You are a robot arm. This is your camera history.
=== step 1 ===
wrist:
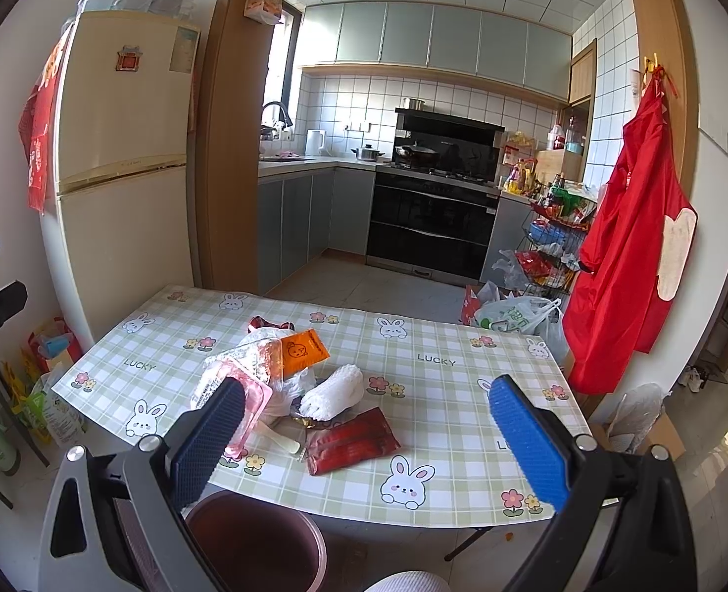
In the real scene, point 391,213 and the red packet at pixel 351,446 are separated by 199 centimetres, point to point.
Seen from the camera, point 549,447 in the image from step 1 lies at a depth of 7 centimetres.
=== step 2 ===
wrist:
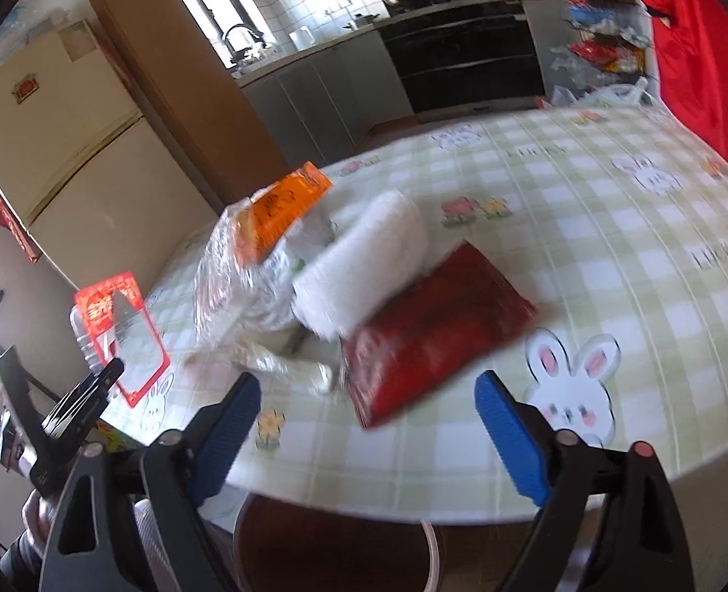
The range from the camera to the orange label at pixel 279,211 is 27 centimetres.
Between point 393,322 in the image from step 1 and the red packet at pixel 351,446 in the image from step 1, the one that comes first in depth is the red packet at pixel 351,446 in the image from step 1.
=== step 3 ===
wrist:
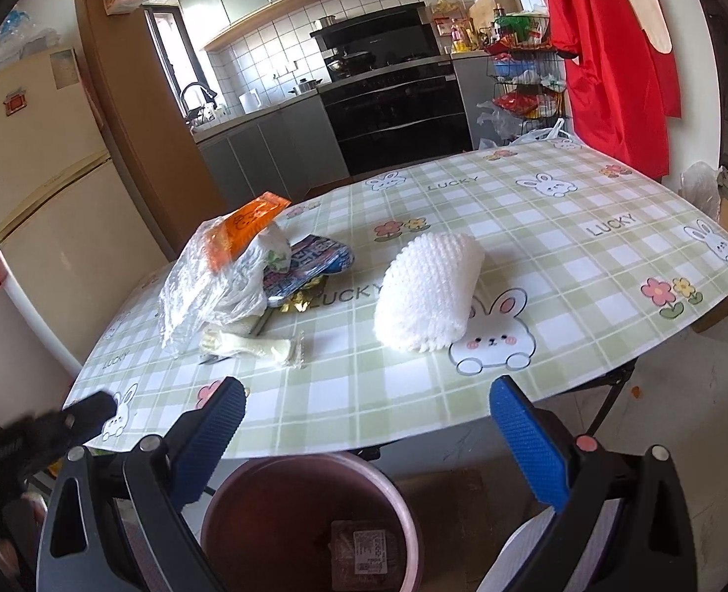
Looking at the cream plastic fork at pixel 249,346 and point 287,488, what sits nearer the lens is the cream plastic fork at pixel 249,346.
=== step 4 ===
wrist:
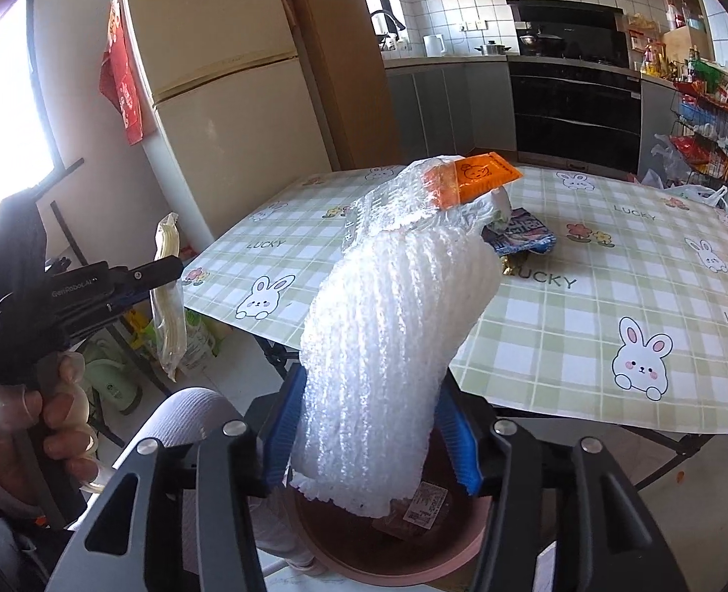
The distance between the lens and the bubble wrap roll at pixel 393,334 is 10 centimetres.
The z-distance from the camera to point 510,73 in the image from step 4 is 142 centimetres.
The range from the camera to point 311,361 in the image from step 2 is 28 centimetres.
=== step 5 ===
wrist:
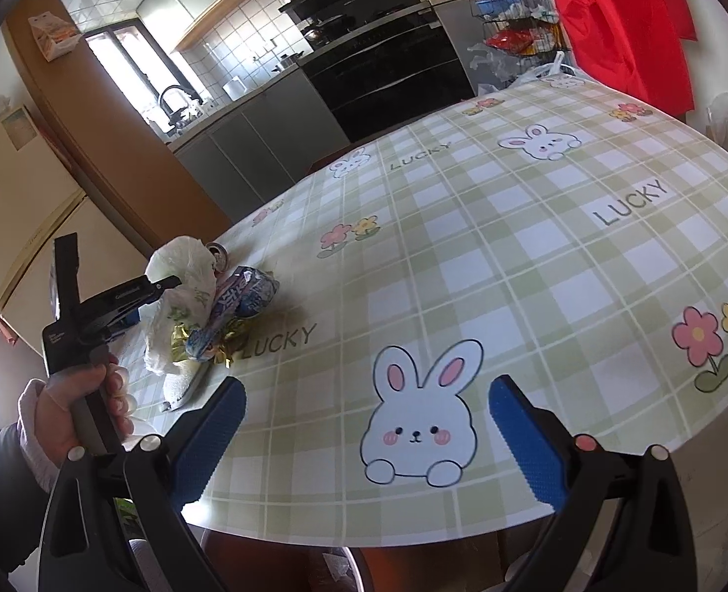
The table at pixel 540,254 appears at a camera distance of 19 centimetres.
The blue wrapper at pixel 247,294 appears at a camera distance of 28 centimetres.
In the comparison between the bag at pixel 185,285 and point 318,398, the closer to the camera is point 318,398.
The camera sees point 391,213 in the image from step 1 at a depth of 223 centimetres.
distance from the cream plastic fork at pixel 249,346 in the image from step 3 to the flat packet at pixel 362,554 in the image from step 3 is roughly 38 centimetres
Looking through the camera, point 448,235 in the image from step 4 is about 12 centimetres away.
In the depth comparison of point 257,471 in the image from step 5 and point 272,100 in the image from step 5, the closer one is point 257,471 in the image from step 5.
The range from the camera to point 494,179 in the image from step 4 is 31 centimetres.
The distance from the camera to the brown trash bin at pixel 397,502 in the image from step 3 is 25 centimetres.
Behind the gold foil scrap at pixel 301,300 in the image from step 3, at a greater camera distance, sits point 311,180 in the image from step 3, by 185 centimetres.
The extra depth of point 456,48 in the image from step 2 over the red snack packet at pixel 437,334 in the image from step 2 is 112 centimetres.
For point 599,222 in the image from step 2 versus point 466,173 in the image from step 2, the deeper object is point 466,173 in the image from step 2.
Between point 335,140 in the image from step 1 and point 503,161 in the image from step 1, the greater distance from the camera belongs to point 335,140 in the image from step 1.
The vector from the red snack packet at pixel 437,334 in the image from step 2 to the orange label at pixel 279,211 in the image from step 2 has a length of 18 centimetres.
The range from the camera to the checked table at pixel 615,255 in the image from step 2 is 20 centimetres.
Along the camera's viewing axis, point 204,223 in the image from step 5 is 101 centimetres out.
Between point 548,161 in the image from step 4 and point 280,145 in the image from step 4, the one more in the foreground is point 280,145 in the image from step 4.
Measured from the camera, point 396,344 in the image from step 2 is 21 centimetres away.
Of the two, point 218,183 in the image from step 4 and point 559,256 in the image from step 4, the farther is point 218,183 in the image from step 4.
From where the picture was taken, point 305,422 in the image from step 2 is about 24 centimetres away.
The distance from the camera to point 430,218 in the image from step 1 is 216 centimetres.
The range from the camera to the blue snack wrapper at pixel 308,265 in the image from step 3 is 34 centimetres.
